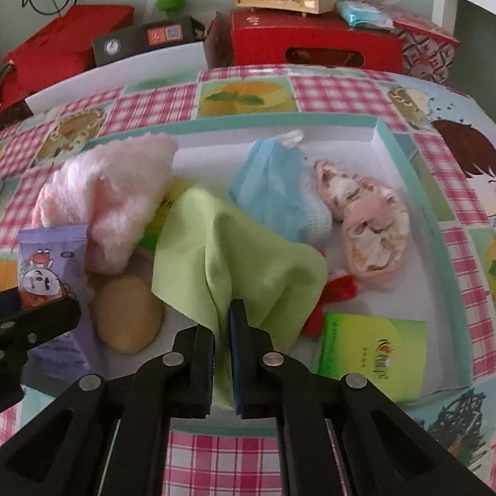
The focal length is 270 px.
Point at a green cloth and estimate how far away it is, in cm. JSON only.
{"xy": [214, 256], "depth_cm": 11.3}
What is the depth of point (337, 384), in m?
0.069
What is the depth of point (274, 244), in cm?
11.9
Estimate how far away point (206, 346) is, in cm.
8.7
